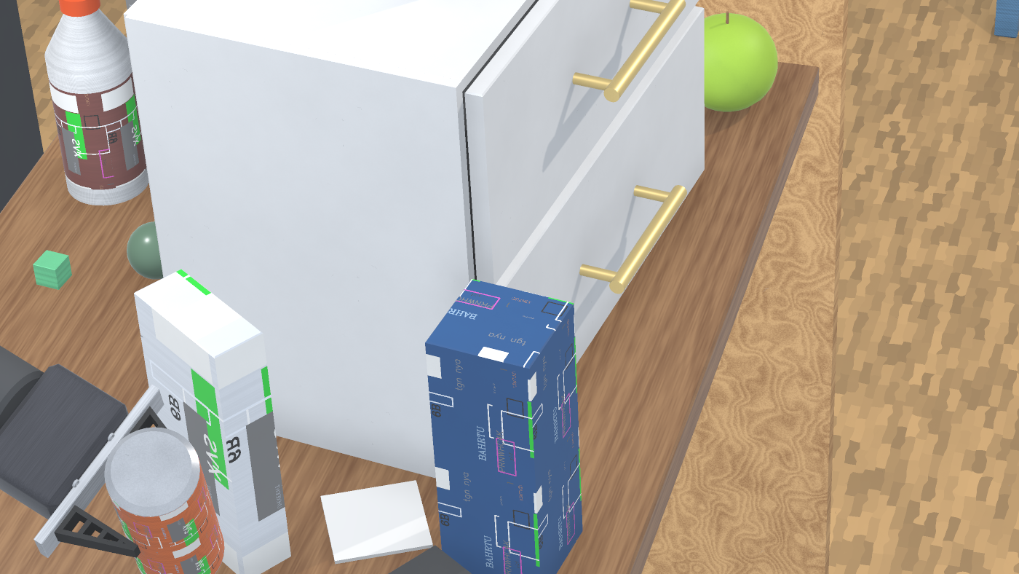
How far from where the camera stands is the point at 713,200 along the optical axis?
6.991 ft

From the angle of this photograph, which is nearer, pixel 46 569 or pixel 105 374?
pixel 46 569

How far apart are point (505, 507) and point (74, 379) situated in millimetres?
294

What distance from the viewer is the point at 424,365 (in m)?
1.835

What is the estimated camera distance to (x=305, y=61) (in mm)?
1722

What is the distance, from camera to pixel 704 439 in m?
2.615

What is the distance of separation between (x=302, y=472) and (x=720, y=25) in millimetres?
531

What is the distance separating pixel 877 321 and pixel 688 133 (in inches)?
53.89

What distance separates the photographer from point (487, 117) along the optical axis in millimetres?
1710

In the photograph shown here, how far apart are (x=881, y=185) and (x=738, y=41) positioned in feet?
4.887

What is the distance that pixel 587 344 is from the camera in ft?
6.495

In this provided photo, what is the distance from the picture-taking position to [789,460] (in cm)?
260.0

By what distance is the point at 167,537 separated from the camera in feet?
5.171

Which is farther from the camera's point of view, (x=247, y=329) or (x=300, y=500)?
(x=300, y=500)

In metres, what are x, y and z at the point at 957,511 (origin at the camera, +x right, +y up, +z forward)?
(0.501, -0.251, 3.140)

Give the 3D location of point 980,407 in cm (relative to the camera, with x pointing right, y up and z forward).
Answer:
(55.0, -14.1, 327.9)

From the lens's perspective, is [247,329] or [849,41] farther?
[849,41]
